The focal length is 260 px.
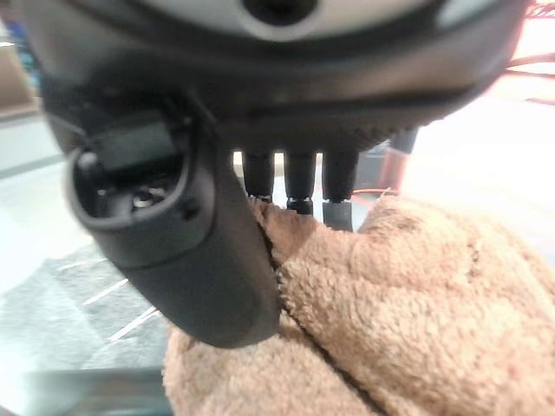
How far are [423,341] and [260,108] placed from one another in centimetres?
6.6

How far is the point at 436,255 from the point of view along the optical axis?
0.069m

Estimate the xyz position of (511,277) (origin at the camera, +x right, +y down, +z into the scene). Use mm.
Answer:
(63, 17, 70)

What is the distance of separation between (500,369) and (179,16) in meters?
0.097

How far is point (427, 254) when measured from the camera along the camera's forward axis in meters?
0.068

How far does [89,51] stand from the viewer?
0.044m

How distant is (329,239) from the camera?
0.070 m

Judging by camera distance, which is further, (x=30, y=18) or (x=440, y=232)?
(x=440, y=232)

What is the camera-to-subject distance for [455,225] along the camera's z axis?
0.239 feet

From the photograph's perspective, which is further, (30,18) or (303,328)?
(303,328)

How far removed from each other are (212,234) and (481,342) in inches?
2.73

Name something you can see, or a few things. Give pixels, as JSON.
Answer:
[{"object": "fuzzy brown cloth", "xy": [417, 304]}]

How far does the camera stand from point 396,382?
0.211 feet

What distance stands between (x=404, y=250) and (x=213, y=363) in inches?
2.48

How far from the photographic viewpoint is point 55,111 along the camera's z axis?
49 millimetres

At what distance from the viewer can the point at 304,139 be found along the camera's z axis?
0.209 ft

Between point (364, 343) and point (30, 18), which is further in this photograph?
point (364, 343)

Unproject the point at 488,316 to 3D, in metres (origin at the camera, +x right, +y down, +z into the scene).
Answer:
(0.053, 0.026, 0.066)
